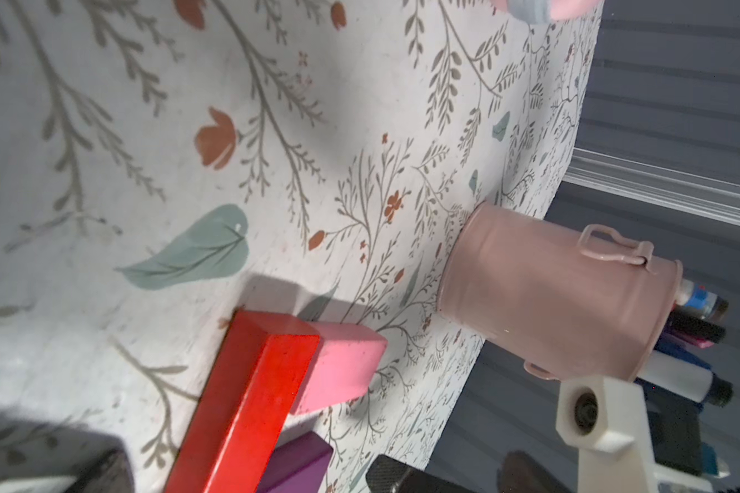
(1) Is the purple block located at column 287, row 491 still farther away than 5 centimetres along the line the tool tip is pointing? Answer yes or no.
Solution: No
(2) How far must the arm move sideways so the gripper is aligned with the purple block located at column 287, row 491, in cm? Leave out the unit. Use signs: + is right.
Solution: -1.2
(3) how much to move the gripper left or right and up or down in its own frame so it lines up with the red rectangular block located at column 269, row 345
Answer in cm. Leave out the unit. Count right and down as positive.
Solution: -1.3, -2.2
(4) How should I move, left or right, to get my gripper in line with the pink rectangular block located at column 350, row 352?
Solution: right
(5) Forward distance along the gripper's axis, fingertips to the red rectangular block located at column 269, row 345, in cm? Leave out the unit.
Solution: 1.9
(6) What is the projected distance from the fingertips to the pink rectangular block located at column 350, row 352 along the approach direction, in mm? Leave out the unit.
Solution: 51
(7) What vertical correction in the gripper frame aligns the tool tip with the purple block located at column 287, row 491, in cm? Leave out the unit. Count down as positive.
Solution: 5.6
